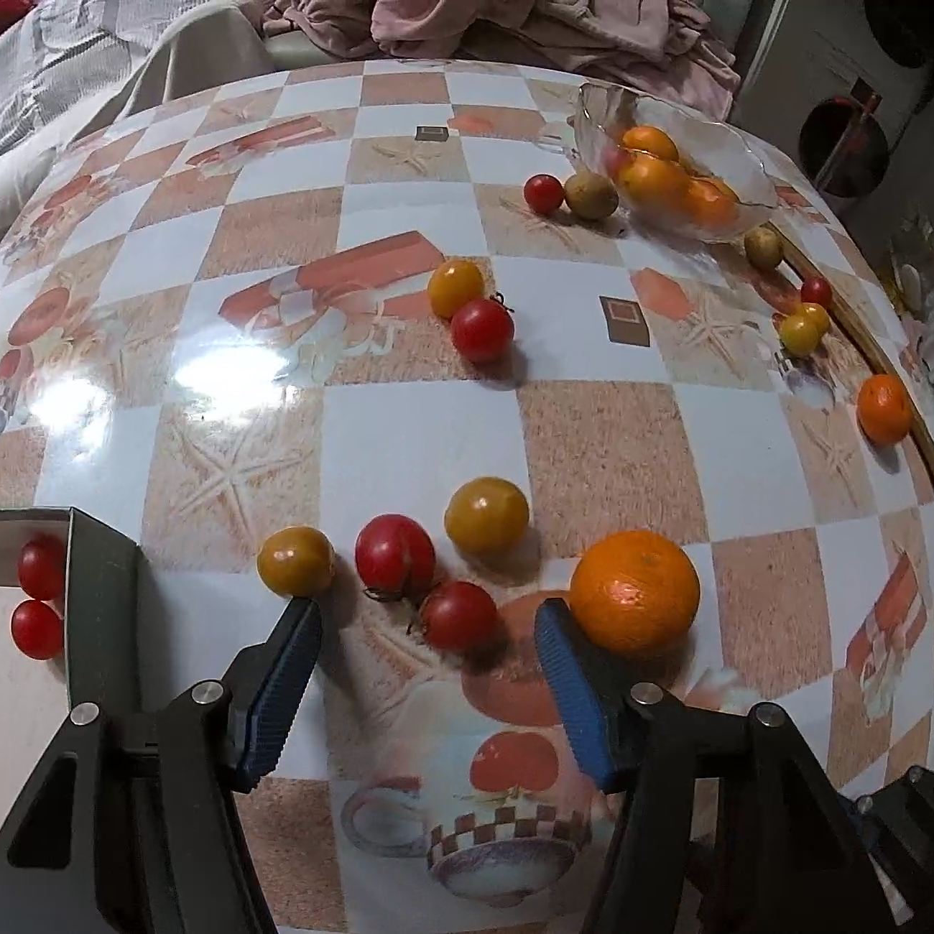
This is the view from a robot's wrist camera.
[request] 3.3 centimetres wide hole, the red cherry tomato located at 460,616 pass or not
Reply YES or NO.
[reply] YES.
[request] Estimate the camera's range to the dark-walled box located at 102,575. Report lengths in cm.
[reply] 10.5 centimetres.
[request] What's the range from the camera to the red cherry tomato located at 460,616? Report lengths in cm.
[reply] 10.9 centimetres.
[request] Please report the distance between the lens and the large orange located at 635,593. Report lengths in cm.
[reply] 9.8 centimetres.
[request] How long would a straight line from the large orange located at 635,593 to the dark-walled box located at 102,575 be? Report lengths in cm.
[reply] 14.8 centimetres.
